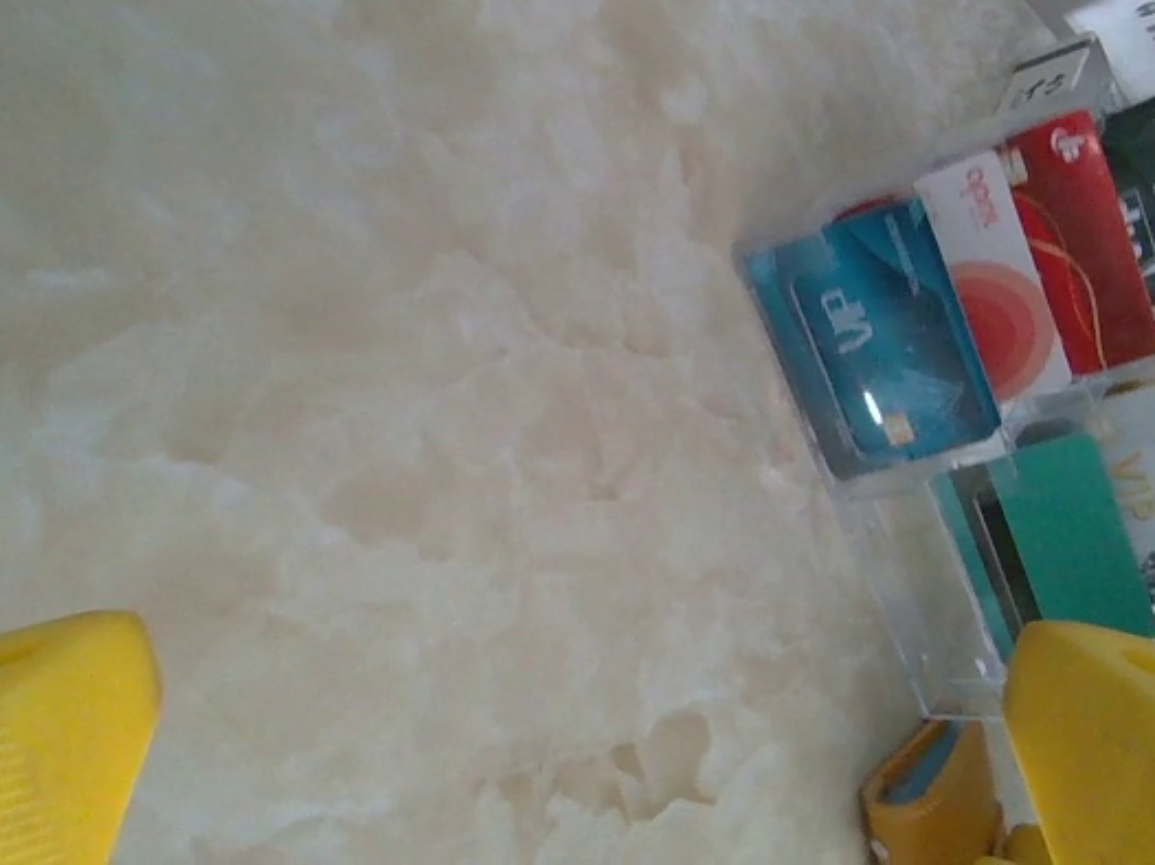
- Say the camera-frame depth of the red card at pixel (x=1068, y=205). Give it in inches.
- 11.3 in.
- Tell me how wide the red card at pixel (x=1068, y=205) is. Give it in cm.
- 3.1 cm.
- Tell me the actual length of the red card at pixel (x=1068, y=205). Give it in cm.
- 8.6 cm.
